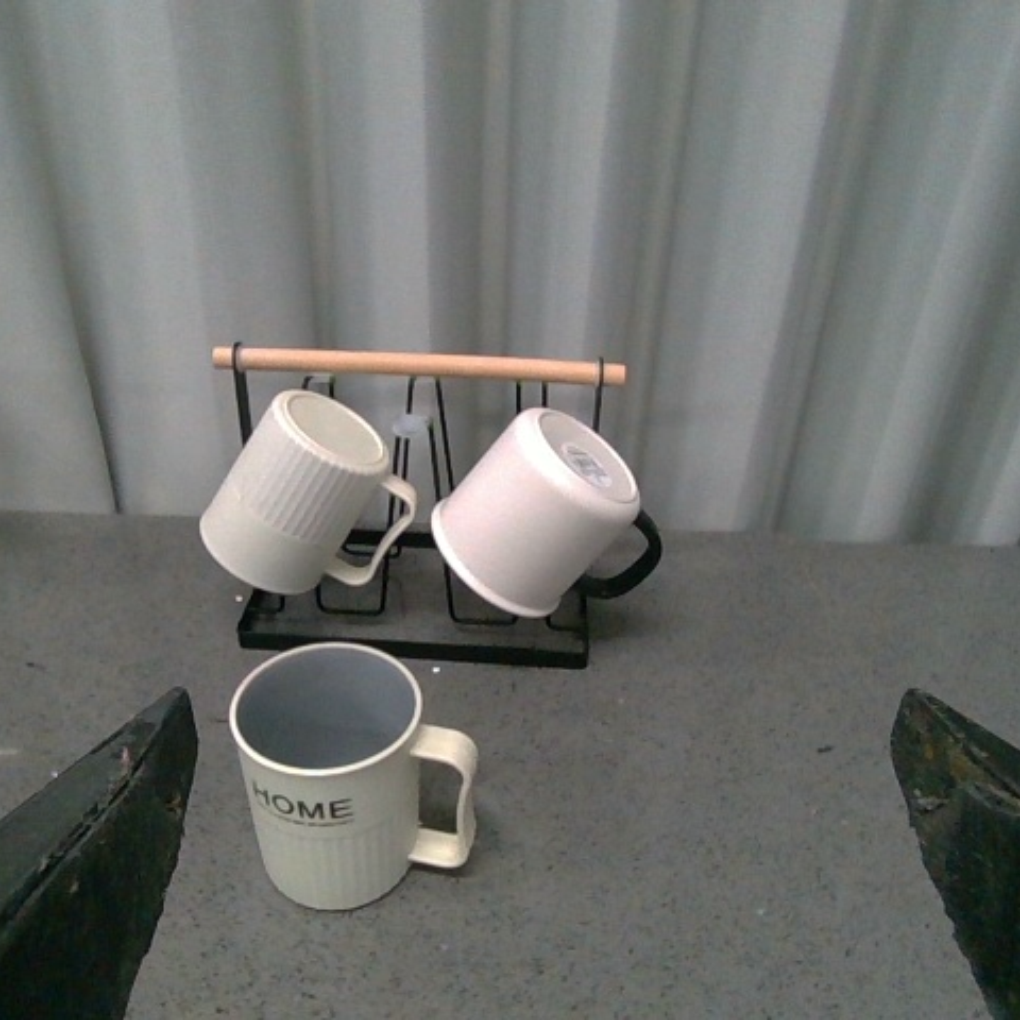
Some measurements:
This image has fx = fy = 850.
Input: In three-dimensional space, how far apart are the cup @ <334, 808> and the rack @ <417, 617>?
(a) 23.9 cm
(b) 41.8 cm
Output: a
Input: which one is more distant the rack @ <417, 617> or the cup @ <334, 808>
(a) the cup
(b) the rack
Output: b
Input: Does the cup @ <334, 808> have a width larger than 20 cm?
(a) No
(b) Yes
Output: a
